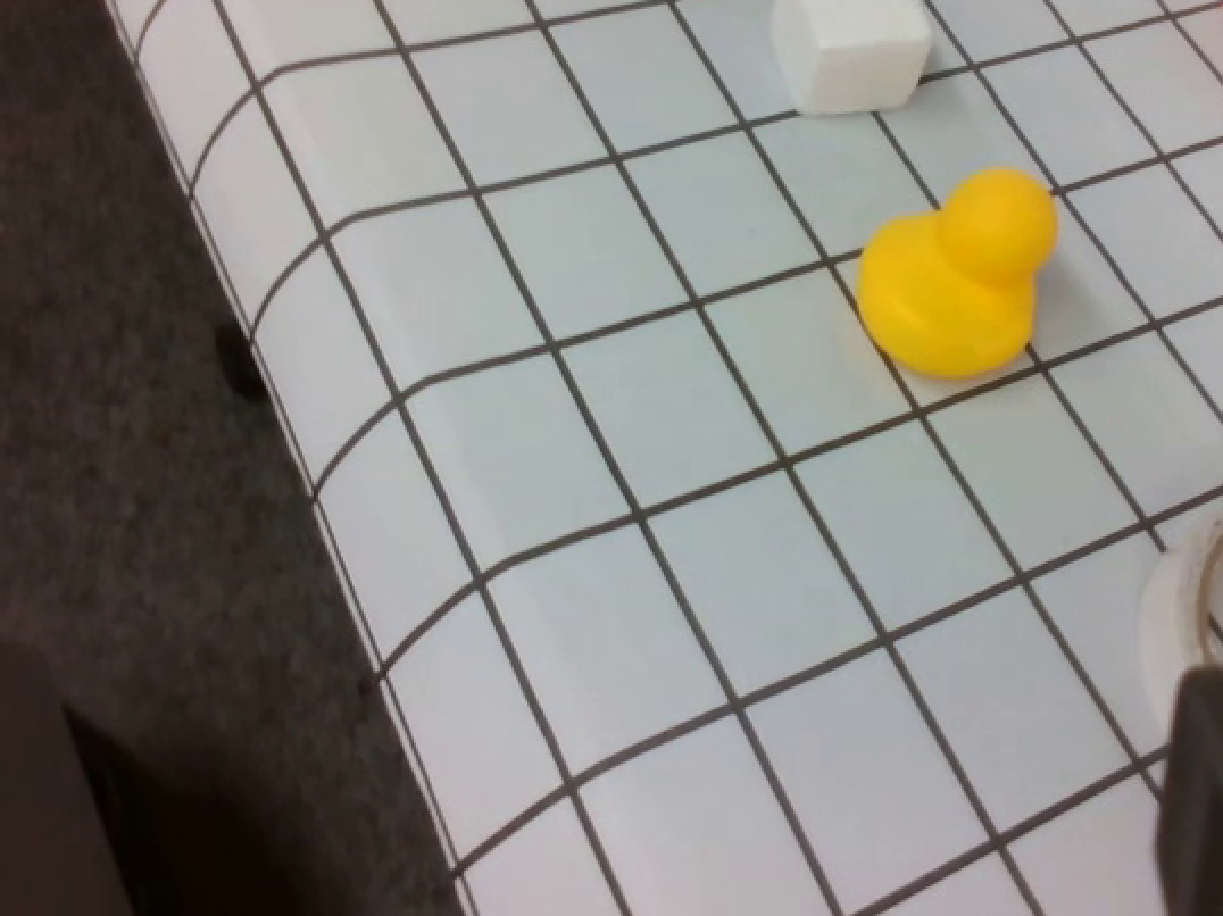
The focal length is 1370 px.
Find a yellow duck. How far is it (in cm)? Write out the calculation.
Pixel: (946, 278)
Opposite edges: (926, 374), (978, 174)
Apparent size = sqrt((978 - 926)^2 + (374 - 174)^2) = 207 px
True size ≈ 5.3 cm
Distance from the camera = focal length * true size / apparent size = 1370 * 5.3 / 207 = 35.1 cm
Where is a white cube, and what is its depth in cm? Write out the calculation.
Pixel: (851, 23)
Opposite edges: (774, 36), (930, 36)
Apparent size = 930 - 774 = 156 px
True size ≈ 4.7 cm
Distance from the camera = focal length * true size / apparent size = 1370 * 4.7 / 156 = 41.3 cm
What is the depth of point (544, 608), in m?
0.314
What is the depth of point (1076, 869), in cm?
31.0
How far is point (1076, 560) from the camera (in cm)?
35.2
